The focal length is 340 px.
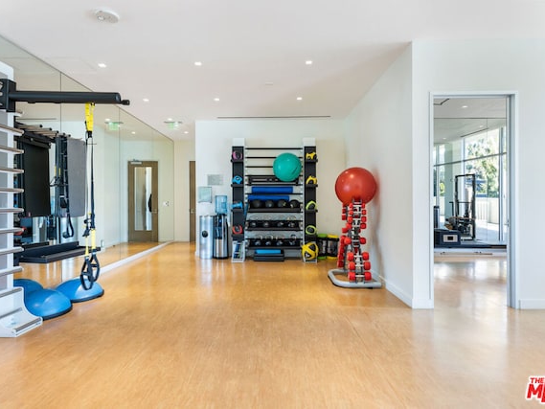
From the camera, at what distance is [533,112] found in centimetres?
408

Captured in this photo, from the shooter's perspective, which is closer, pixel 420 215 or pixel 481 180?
pixel 420 215

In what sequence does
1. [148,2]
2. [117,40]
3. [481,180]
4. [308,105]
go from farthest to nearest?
[481,180]
[308,105]
[117,40]
[148,2]

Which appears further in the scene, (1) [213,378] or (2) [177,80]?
(2) [177,80]

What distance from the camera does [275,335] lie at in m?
3.20

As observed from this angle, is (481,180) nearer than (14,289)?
No

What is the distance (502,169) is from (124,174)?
8357mm

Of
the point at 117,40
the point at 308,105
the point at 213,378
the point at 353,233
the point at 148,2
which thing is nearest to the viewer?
the point at 213,378

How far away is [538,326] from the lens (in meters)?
3.49

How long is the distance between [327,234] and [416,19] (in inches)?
200

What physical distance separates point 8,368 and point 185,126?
6.76m

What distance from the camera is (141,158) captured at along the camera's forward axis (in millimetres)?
8710

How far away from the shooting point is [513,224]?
13.4 ft

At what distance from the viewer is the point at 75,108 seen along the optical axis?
4696mm

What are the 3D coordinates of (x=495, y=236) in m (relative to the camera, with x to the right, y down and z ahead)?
(5.36, 0.76, 8.30)

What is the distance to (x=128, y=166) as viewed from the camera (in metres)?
8.08

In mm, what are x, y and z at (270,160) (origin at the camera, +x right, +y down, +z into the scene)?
(-48, -1019, 7872)

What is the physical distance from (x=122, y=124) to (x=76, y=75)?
2.23 meters

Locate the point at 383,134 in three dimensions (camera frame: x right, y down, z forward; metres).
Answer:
(1.65, -1.04, 5.11)

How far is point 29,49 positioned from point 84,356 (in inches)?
148

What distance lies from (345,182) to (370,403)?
352cm

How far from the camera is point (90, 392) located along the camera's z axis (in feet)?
7.29

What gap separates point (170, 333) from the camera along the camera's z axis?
3236 millimetres
